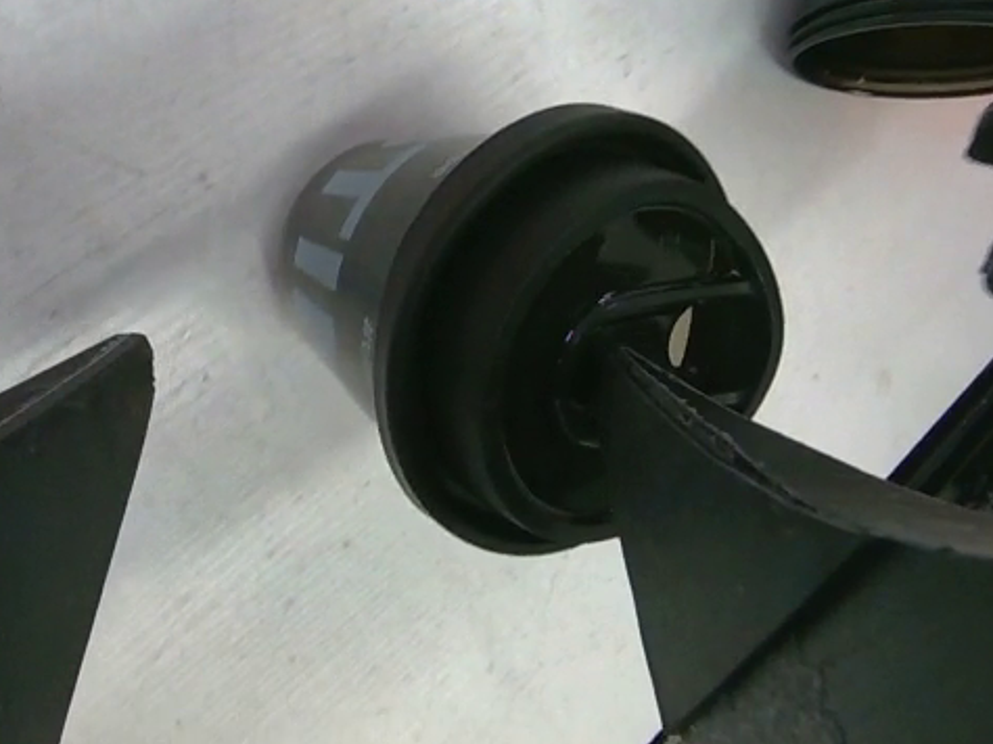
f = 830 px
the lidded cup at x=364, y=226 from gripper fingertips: 1.3 in.
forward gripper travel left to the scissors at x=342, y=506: Not in this picture.
